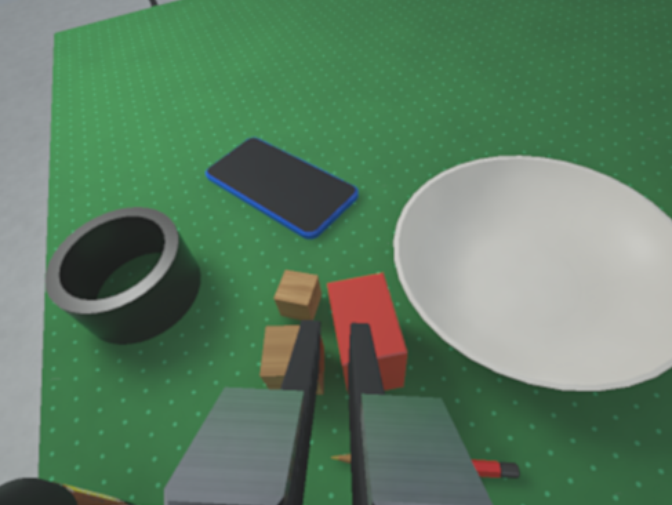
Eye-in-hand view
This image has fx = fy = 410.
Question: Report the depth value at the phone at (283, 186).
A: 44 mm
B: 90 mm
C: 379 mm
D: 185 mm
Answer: C

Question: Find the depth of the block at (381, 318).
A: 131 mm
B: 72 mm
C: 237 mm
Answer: C

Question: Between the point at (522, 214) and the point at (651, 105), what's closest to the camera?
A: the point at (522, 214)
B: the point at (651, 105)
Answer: A

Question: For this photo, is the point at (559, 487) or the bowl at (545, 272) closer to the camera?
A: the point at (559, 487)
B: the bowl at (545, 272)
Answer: A

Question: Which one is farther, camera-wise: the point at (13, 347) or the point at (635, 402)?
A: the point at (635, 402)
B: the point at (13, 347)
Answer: B

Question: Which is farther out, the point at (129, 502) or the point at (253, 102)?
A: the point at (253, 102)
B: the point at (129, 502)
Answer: A

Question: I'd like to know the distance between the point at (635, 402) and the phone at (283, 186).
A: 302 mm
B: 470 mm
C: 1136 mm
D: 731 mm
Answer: A

